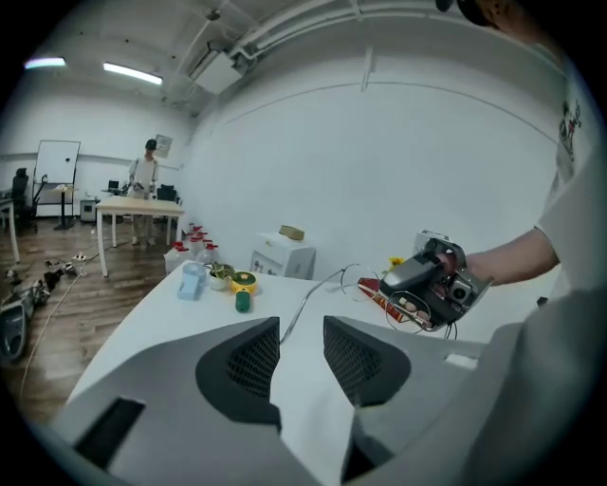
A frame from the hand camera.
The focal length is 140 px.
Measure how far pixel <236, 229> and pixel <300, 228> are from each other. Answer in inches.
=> around 34.6 in
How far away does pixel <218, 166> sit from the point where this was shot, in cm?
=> around 188.6 cm
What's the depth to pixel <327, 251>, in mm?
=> around 1007 mm
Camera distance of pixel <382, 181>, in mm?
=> around 797 mm
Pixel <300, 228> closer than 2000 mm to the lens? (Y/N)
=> Y
